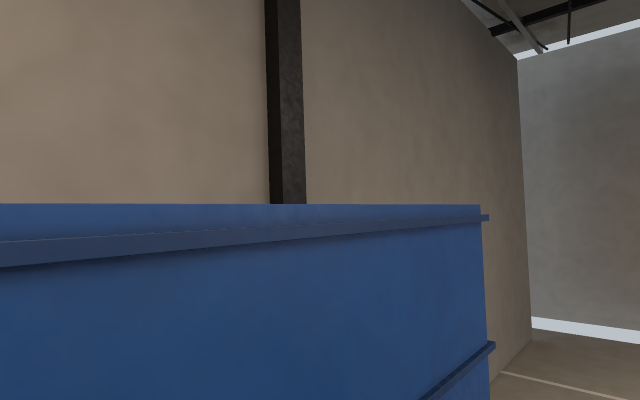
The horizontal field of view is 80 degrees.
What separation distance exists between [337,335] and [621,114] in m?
8.30

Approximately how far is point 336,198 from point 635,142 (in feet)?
23.14

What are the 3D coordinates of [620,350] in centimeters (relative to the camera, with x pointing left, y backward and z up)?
(-471.6, -594.2, -236.2)

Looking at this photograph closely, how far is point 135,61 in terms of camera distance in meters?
1.74

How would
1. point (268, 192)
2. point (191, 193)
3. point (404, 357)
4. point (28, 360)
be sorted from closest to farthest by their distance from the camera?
point (28, 360)
point (404, 357)
point (191, 193)
point (268, 192)

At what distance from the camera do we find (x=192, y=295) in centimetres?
83.8

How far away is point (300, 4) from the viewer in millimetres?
2595

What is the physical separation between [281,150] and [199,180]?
1.705 ft

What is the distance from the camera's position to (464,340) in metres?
1.96

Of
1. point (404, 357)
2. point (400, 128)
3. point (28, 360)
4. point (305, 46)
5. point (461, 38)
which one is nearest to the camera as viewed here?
point (28, 360)

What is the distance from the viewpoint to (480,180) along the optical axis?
5.11 m

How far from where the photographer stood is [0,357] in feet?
1.94

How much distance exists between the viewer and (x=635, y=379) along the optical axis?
493.4cm

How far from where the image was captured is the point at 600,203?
23.725 feet

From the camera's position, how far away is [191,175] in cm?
191.5

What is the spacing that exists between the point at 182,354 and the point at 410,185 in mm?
3085

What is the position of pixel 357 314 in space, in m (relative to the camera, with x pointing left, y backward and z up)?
(-0.127, -1.287, -0.389)

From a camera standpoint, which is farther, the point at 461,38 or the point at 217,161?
the point at 461,38

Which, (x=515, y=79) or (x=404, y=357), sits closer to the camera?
(x=404, y=357)

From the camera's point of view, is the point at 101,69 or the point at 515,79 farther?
the point at 515,79

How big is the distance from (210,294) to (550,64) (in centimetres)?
906.5

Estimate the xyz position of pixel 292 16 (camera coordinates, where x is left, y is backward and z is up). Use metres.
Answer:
(0.171, -2.356, 1.142)

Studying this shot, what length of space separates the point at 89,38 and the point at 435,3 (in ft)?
12.68
